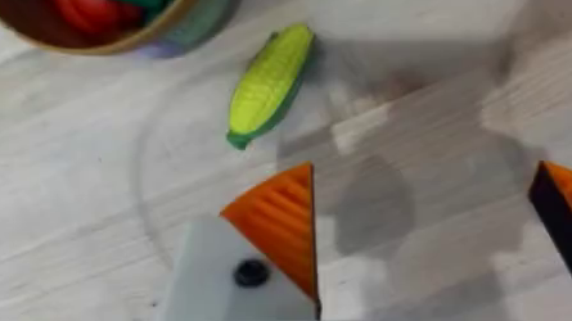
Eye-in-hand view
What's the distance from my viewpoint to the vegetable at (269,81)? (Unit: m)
Approximately 0.301 m
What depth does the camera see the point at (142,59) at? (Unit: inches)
Approximately 13.6 in
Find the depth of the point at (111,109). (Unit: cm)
Approximately 35.2 cm
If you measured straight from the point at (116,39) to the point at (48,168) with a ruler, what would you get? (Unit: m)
Approximately 0.122 m
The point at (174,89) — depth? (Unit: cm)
Approximately 34.3 cm
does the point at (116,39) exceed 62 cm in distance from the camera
No
